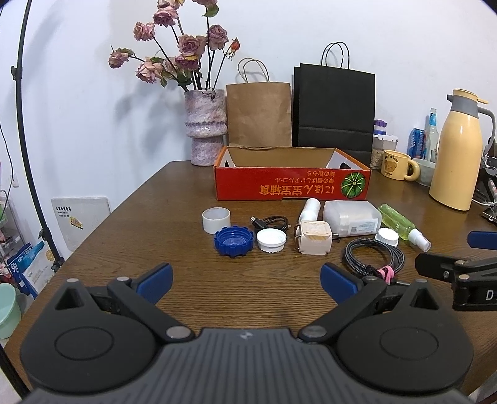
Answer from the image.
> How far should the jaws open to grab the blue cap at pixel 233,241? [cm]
Best guess: 5.2 cm.
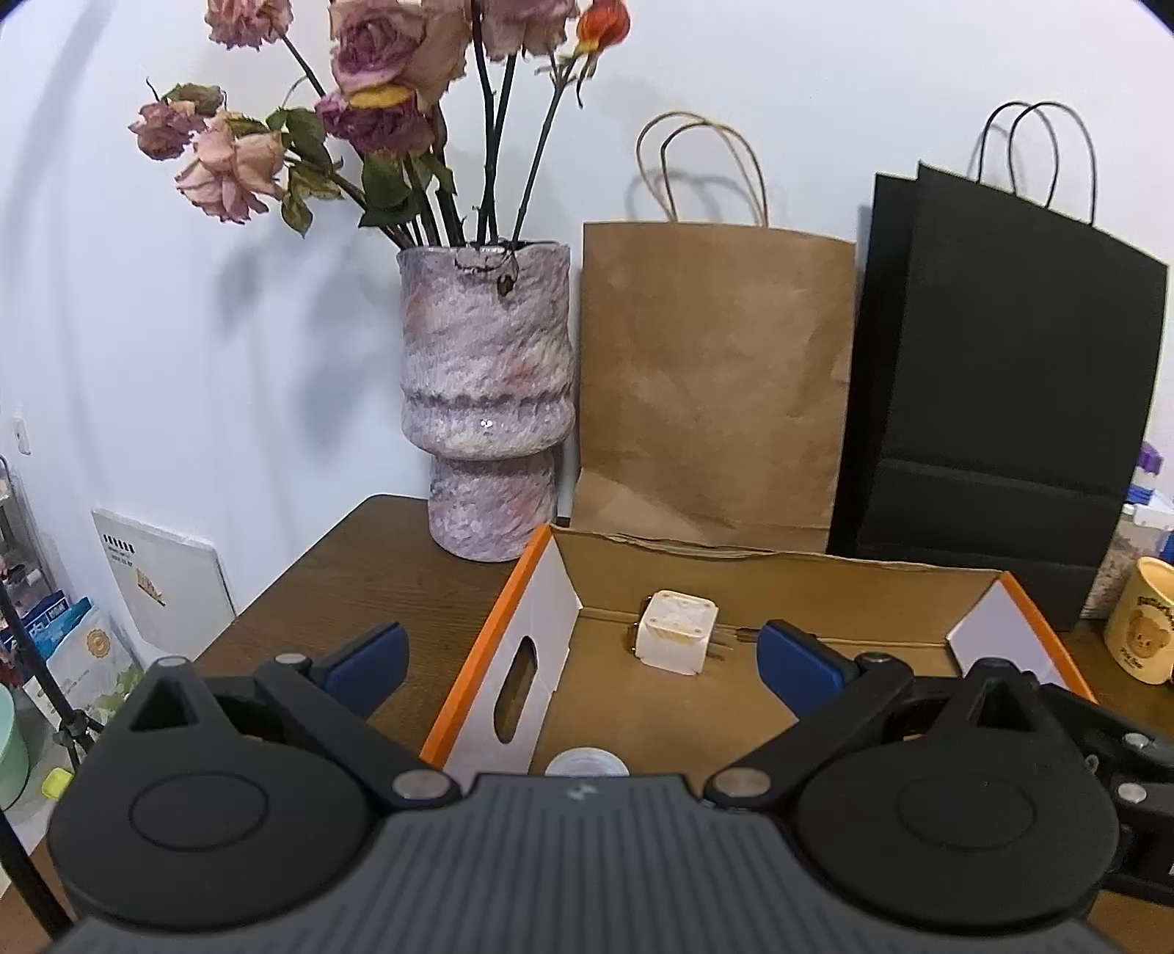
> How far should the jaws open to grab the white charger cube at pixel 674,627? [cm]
Best guess: 4.3 cm.
